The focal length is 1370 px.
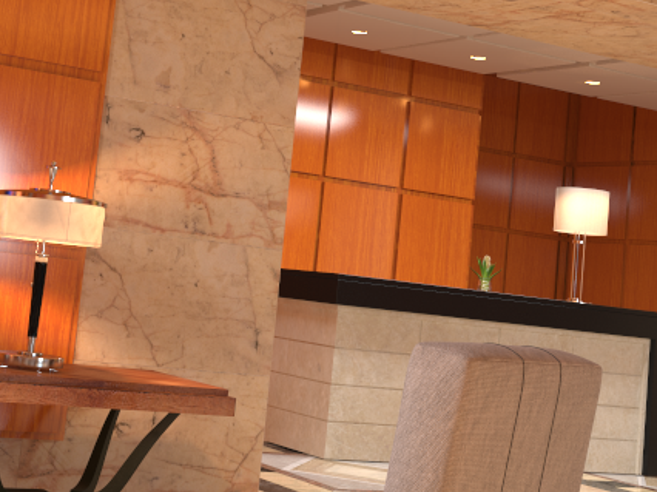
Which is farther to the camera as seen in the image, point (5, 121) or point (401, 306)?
point (401, 306)

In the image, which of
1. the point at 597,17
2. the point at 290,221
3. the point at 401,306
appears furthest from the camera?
the point at 290,221

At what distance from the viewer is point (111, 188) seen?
6.13 metres

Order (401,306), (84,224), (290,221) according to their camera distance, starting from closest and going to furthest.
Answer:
1. (84,224)
2. (401,306)
3. (290,221)

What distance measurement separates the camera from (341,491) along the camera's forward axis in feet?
24.5

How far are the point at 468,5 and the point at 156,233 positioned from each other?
8.61 feet

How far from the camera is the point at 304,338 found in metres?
9.04

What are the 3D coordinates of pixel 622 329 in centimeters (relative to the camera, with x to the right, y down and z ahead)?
(203, 56, 1000)

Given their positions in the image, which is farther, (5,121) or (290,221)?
(290,221)

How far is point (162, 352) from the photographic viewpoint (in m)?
6.30

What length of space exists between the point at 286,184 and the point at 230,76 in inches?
23.5

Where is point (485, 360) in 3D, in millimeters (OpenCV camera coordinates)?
(262, 190, 2410)

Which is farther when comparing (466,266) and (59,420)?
(466,266)

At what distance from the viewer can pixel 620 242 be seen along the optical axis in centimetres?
1447

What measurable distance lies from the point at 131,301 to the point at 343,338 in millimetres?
2777

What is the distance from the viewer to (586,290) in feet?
48.5

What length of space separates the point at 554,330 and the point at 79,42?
4813 mm

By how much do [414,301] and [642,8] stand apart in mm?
2451

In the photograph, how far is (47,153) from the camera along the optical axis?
19.4 ft

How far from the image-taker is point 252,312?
6.56m

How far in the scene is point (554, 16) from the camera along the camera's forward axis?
7976mm

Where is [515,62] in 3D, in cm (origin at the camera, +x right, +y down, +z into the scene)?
(144, -142, 1072)

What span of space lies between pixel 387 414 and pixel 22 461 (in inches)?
137
